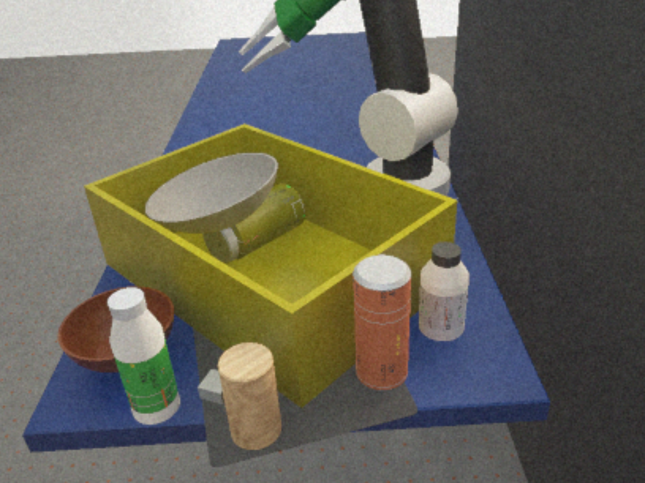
Comparing how far the cylinder near (250, 395) and point (288, 60) are from the camera, the farther is point (288, 60).
Relative to the camera, the jar near (260, 226) sits at a depth of 0.778 meters.
In camera coordinates, point (394, 327) has a depth of 0.547 meters.
The estimated depth of the bottle near (443, 294) from the camera is 0.615 meters.
